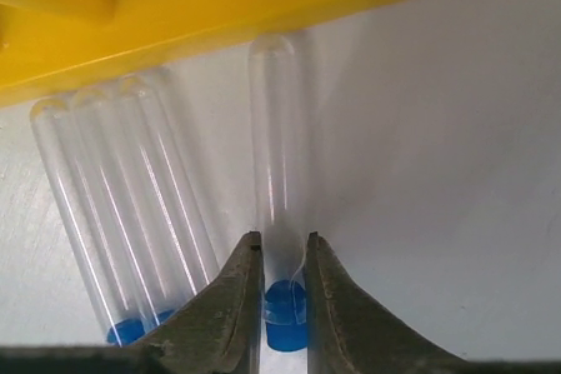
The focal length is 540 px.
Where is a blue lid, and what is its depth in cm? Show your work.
Location: (285, 297)
Endpoints: (286, 280), (286, 350)
Apparent size = 350 - 280 = 70 px
Real size ≈ 1.8 cm
Depth = focal length · real size / apparent size = 540 · 1.8 / 70 = 13.9 cm
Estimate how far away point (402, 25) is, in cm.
13.9
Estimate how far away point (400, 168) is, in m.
0.14
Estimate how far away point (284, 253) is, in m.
0.15
